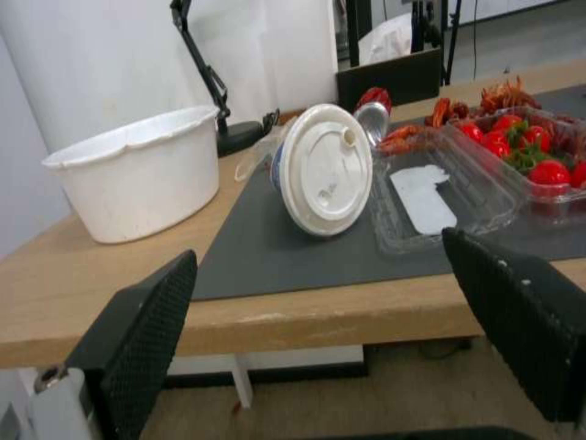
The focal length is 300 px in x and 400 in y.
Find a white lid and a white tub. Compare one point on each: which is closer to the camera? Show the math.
White lid: pixel (326, 164), depth ≈ 26.0 cm
White tub: pixel (135, 179), depth ≈ 35.0 cm
Depths: 26.0 < 35.0
Answer: white lid
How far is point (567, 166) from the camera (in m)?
0.271
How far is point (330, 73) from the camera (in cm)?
74.0
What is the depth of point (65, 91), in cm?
87.8
